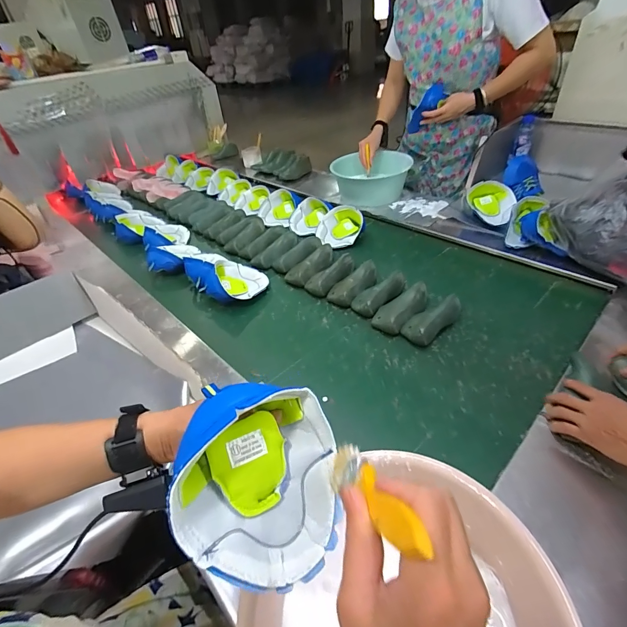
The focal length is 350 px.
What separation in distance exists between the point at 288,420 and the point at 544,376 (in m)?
0.616

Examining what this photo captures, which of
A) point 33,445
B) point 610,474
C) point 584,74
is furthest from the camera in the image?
point 584,74

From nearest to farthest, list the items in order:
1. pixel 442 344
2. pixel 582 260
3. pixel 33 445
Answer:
pixel 33 445 < pixel 442 344 < pixel 582 260

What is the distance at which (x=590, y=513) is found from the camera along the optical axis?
48.2 cm

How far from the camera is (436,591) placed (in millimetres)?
166

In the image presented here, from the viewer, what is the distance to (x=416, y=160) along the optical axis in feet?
4.835

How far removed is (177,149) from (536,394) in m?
2.315

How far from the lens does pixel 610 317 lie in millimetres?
803

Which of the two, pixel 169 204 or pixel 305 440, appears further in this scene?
pixel 169 204

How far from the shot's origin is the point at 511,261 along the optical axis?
103.9cm

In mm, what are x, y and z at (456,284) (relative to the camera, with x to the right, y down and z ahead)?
(408, -82, 998)

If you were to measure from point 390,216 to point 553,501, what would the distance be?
102.2 centimetres

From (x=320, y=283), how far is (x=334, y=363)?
27.9 centimetres

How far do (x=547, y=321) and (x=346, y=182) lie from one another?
0.908 m

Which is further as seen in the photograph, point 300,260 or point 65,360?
point 300,260

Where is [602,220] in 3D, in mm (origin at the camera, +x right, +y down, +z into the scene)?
(700, -226, 851)

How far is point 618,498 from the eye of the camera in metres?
0.494

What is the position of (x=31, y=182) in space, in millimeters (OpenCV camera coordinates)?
(-1366, -633, 1693)

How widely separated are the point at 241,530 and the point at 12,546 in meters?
0.422

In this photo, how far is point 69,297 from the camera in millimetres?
902

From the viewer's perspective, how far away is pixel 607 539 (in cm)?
45.4

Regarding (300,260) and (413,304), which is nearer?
(413,304)

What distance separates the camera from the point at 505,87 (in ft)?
3.777
